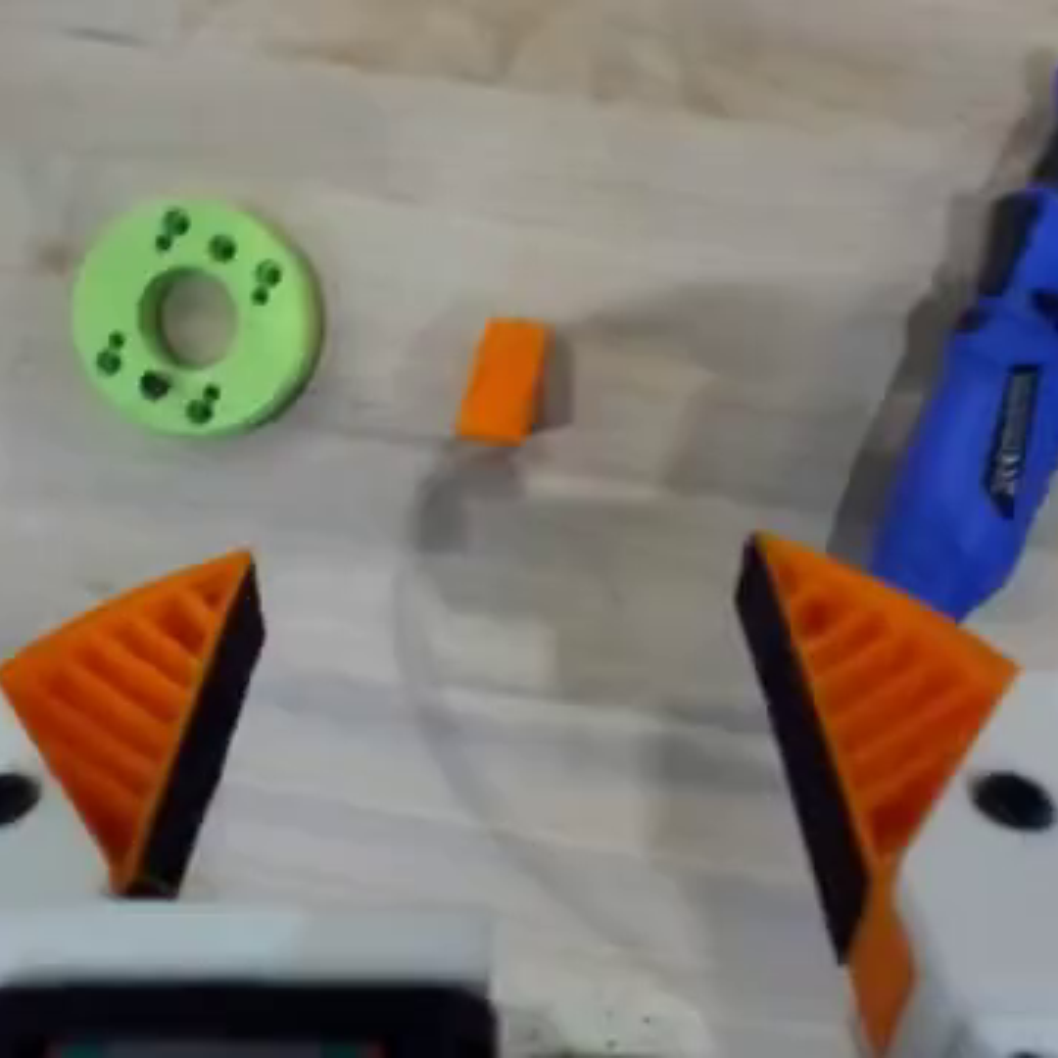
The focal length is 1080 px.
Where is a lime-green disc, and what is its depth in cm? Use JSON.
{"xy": [198, 312], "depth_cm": 41.0}
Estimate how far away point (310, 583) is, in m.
0.420
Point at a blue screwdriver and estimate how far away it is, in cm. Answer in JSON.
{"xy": [1035, 324], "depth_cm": 34.9}
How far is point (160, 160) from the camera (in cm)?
40.6
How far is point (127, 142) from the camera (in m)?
0.407
